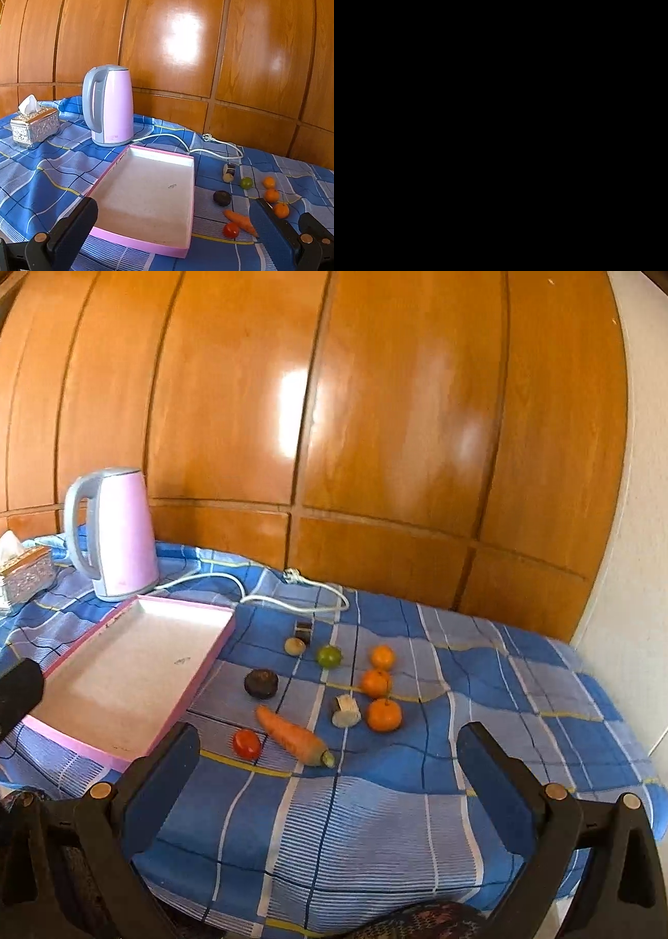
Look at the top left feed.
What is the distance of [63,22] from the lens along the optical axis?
0.652 meters

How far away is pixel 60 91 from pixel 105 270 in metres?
0.838

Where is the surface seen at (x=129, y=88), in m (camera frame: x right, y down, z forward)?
(-0.114, -0.142, 0.526)

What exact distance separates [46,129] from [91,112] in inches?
8.93

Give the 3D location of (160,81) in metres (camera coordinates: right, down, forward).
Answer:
(-0.026, -0.206, 0.676)

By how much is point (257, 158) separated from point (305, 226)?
535 millimetres

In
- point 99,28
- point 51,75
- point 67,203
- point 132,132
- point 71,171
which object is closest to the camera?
point 67,203

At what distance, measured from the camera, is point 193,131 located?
0.716 meters

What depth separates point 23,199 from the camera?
0.269 meters

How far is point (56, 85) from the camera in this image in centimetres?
77.1

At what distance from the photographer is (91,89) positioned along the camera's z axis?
16.94 inches

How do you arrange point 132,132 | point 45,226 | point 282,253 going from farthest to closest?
1. point 132,132
2. point 45,226
3. point 282,253

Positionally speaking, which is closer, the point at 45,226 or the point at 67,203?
the point at 45,226

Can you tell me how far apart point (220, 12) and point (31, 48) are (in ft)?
3.169

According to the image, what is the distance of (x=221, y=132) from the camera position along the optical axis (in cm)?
69.1

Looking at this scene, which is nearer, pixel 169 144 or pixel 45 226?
pixel 45 226

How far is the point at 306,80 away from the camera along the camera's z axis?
54.2cm

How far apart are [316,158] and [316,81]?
13.72 inches

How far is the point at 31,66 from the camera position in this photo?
2.481ft

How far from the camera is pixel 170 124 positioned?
70.6 cm

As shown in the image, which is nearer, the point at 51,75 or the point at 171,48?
the point at 171,48

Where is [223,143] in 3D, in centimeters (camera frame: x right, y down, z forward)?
(20.6, 2.9, 64.8)

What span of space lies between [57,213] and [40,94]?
81.9cm
